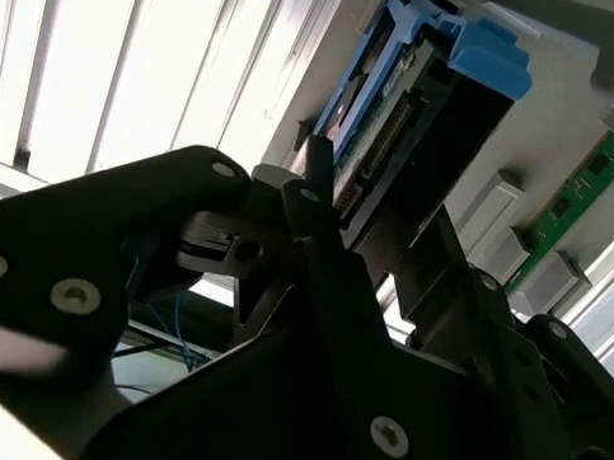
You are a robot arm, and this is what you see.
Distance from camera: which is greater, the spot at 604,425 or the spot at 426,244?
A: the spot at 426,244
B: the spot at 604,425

A

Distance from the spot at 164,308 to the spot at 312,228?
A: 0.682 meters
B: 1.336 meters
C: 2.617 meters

B

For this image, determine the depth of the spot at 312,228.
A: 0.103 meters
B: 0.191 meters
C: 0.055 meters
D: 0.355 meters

A

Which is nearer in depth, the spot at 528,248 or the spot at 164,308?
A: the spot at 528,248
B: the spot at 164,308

A

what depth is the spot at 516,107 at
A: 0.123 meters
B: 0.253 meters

B

